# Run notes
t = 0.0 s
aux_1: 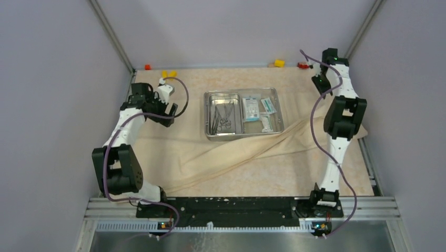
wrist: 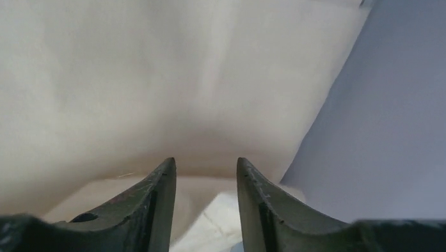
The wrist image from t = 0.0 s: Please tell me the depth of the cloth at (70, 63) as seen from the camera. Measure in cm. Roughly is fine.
about 15cm
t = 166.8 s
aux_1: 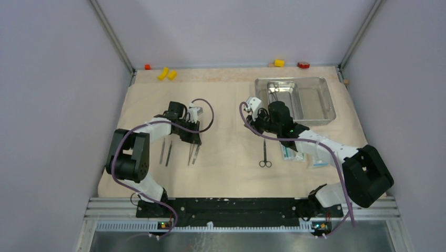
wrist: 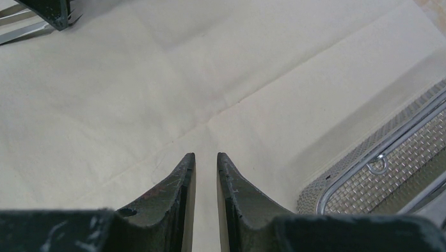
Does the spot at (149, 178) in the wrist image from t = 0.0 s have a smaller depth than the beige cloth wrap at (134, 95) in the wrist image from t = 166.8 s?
yes
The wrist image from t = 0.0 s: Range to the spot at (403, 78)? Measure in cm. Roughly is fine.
about 23cm
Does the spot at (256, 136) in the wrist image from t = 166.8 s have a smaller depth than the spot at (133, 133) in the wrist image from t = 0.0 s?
no
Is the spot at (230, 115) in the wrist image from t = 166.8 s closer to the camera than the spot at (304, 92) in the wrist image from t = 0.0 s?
no
